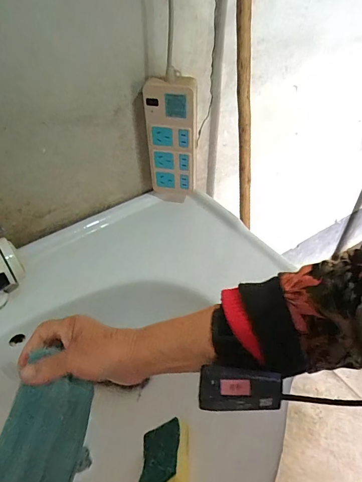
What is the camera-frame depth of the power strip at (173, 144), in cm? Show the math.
Opposite edges: (175, 75), (174, 196)
True span across the line of sight: about 20.4 cm
Apparent span = sqrt((175 - 174)^2 + (196 - 75)^2) = 121 px
Focal length: about 360 px
Distance = focal length * true span / apparent span = 360 * 20.4 / 121 = 60.7 cm
